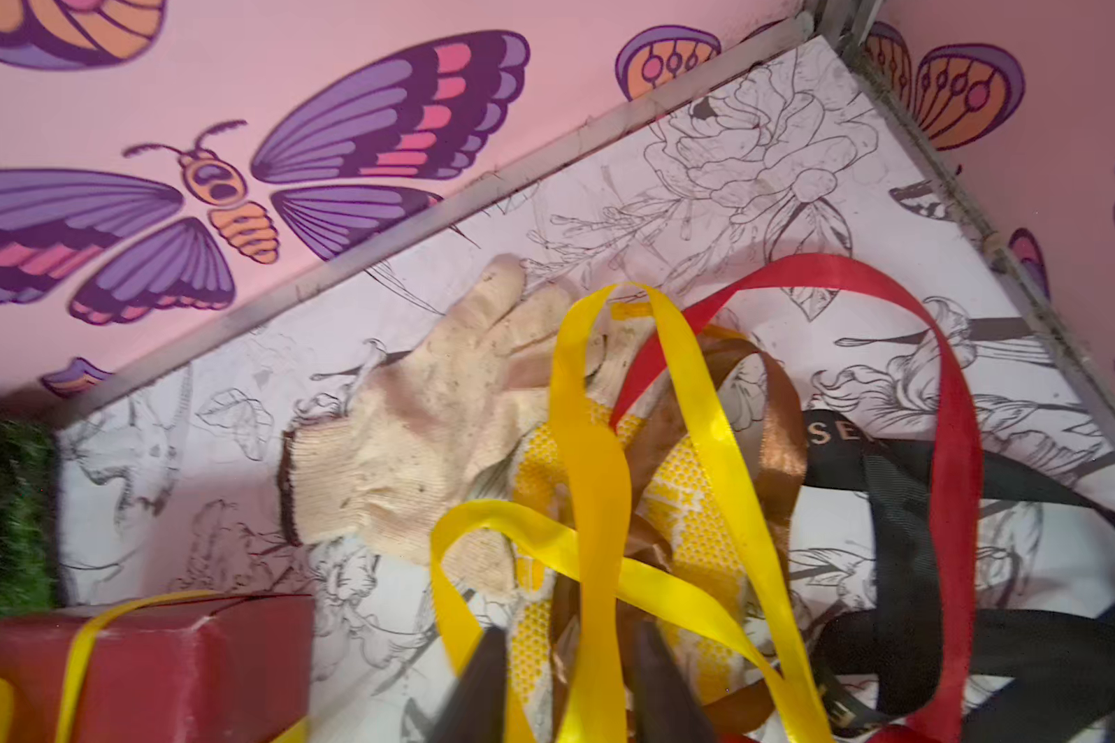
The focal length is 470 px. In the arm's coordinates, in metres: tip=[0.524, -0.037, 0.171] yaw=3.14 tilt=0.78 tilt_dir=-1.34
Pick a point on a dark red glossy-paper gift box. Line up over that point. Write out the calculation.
Dark red glossy-paper gift box: at (195, 690)
Going straight down, the gripper lands at: (635, 584)
Offset right in the image: about -0.182 m
Offset up in the image: about -0.039 m
Image right, in the arm's axes = (cos(yaw), sin(yaw)) = (cos(3.14), sin(3.14)) = (-1.000, 0.002)
Image up, in the arm's axes = (-sin(yaw), cos(yaw)) = (-0.002, -1.000)
Move = offset right * image right + offset up * image up = -0.182 * (-1.000, 0.002) + (-0.039) * (-0.002, -1.000) = (0.182, 0.039) m
New position = tip + move = (0.524, -0.037) + (0.182, 0.039) = (0.706, 0.002) m
Length of the move = sqrt(0.182^2 + 0.039^2) = 0.186 m
Lined up before moving (within 0.02 m)? 0.186 >= 0.02, so no
